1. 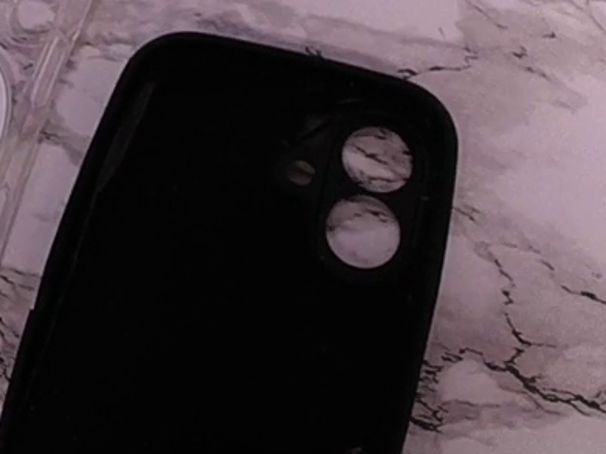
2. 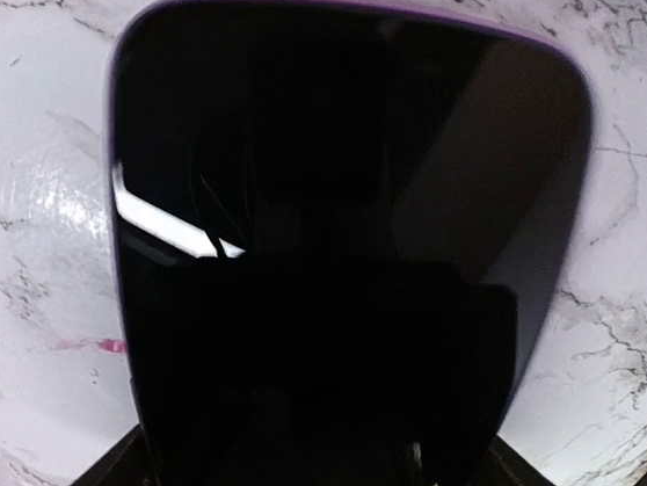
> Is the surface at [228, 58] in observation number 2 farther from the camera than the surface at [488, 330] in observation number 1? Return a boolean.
false
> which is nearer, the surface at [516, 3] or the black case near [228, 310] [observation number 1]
black case near [228, 310]
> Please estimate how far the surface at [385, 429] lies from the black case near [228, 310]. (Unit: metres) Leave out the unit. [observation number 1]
0.040
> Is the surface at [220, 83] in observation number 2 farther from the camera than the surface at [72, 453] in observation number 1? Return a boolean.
false
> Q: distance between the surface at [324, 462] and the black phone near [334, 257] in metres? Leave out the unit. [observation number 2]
0.054
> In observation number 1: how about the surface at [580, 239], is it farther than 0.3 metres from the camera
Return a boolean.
false
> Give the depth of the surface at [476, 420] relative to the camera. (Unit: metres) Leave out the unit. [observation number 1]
0.106
